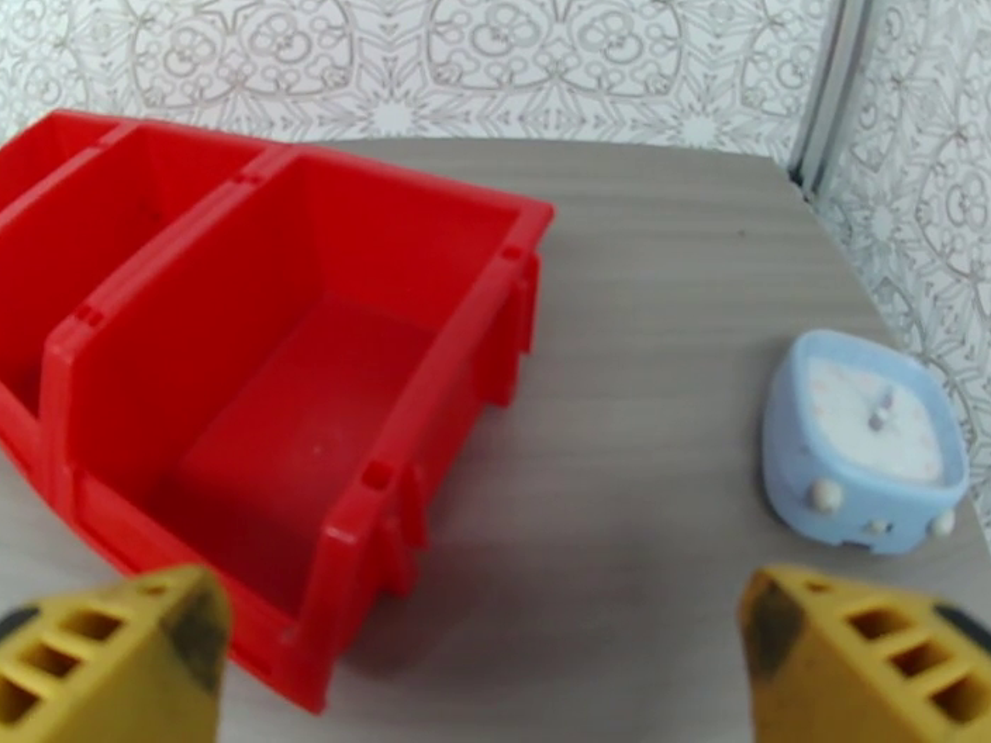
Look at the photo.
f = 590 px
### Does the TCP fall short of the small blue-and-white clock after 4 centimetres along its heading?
Yes.

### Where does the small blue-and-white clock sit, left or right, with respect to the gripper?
right

